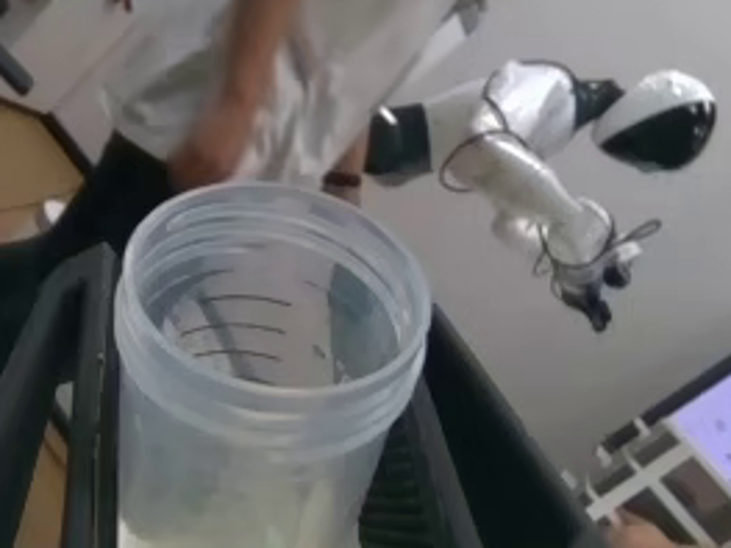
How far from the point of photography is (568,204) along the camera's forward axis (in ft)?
4.852

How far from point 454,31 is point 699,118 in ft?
1.661

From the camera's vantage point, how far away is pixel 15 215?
2.608 meters

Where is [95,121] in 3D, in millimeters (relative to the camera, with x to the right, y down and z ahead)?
(-1060, -609, 3474)

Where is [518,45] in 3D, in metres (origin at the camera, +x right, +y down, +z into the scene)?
(0.455, -0.710, 3.047)

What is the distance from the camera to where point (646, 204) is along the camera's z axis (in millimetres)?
2916

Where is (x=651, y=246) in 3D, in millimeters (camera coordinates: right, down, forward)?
(811, -75, 2904)

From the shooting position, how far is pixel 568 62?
300.3cm

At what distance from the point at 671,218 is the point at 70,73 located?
2147 mm

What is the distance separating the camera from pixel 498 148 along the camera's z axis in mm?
1498

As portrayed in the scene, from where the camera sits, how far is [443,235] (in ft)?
10.075

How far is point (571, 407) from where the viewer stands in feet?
9.605

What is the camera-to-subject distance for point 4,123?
3111mm

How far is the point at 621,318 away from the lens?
2912mm
